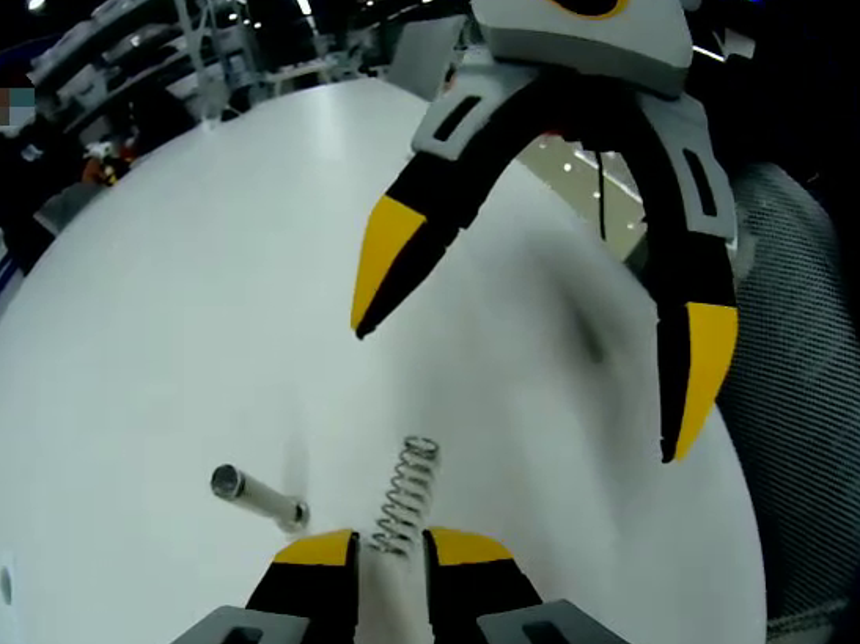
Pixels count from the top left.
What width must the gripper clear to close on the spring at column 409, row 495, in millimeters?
Just about 18 millimeters.
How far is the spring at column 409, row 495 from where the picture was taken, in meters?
Estimated at 0.136 meters.
